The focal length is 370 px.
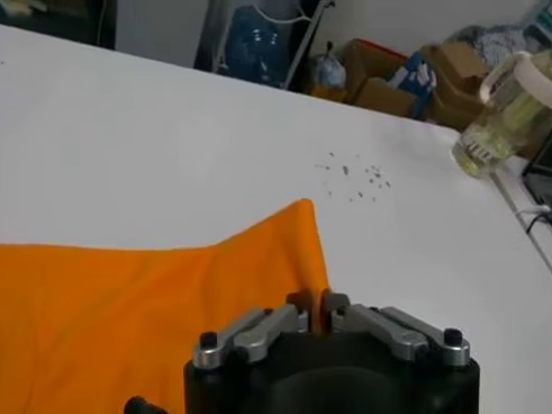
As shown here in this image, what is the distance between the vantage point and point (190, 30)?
4.680 ft

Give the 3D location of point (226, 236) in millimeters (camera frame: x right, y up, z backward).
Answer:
(-48, -30, -373)

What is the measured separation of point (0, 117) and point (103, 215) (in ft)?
0.456

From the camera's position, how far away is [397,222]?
48.7cm

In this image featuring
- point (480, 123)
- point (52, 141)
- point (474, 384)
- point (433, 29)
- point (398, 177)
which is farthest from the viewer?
point (433, 29)

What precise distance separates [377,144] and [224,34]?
117.7 centimetres

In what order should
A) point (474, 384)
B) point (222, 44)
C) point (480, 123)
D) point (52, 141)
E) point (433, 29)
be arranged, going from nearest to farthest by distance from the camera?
point (474, 384) → point (52, 141) → point (480, 123) → point (222, 44) → point (433, 29)

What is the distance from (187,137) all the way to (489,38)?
2153 mm

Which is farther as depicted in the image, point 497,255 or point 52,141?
point 497,255

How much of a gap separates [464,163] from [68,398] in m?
0.635

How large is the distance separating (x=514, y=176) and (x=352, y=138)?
0.371m

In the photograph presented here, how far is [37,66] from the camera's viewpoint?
0.414 meters

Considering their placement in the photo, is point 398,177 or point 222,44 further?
point 222,44

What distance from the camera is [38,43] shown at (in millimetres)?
436

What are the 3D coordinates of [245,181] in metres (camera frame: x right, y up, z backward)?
(-0.034, 0.029, -0.428)

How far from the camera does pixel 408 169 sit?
1.880ft

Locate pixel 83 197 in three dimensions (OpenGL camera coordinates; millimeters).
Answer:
(-172, 8, -343)

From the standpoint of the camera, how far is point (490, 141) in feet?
1.942

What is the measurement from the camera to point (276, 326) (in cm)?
18.2

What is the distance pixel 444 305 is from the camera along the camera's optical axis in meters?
0.428

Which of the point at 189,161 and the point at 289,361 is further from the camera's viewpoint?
the point at 189,161

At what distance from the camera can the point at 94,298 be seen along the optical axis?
288mm

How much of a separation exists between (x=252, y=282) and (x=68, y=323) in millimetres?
134
